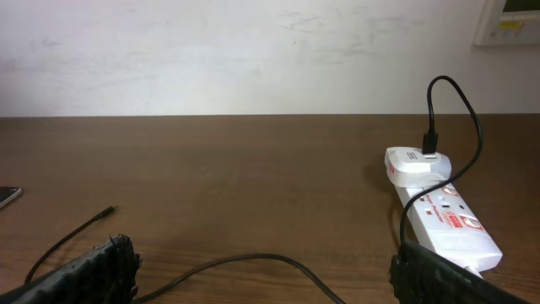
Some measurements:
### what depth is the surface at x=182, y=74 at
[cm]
60.2 centimeters

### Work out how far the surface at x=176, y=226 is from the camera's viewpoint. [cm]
34.1 centimeters

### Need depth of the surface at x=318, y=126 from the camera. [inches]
22.3 inches

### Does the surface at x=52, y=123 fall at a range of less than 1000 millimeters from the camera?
Yes

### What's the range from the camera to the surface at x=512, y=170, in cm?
40.4 centimeters

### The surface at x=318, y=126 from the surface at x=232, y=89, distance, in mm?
206 millimeters

